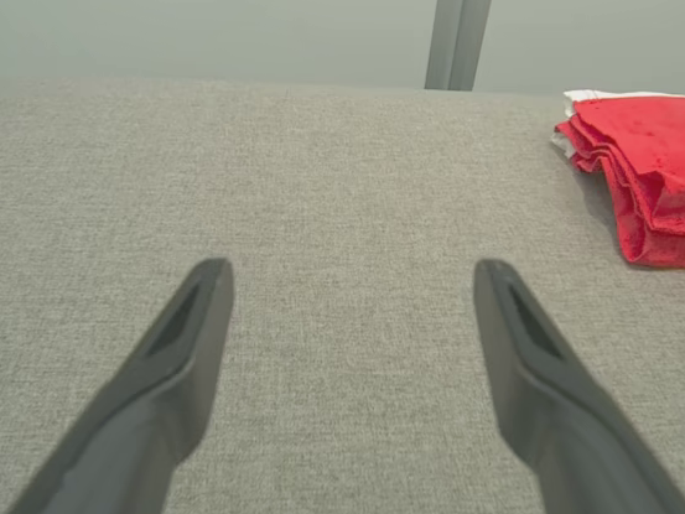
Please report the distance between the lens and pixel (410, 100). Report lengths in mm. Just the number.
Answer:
446
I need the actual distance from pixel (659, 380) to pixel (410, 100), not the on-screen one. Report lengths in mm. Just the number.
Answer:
278
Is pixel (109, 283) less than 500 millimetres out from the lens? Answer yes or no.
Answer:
Yes
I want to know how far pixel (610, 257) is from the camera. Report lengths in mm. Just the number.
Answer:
291
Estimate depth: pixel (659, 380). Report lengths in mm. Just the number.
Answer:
234
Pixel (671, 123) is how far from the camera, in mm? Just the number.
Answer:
319
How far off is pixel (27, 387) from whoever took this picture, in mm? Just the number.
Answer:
213
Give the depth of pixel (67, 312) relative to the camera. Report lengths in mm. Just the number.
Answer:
240
